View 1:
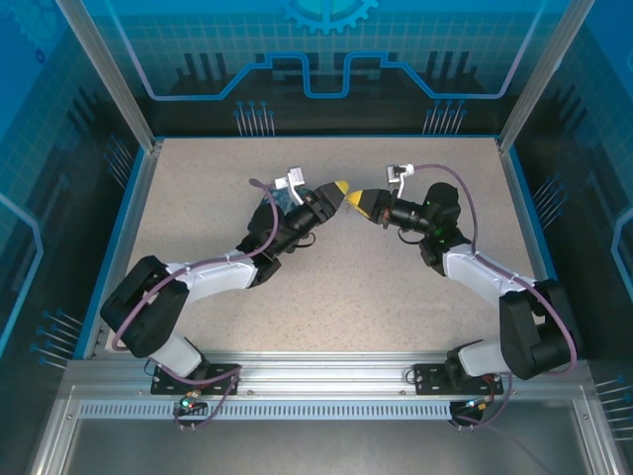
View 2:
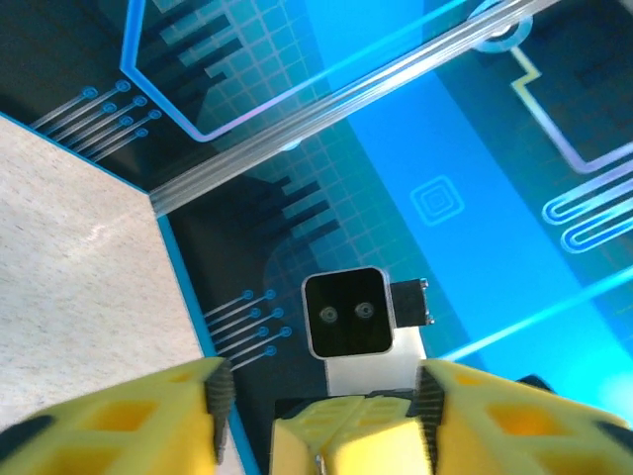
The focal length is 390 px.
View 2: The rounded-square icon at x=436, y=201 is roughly 8.0 centimetres across.
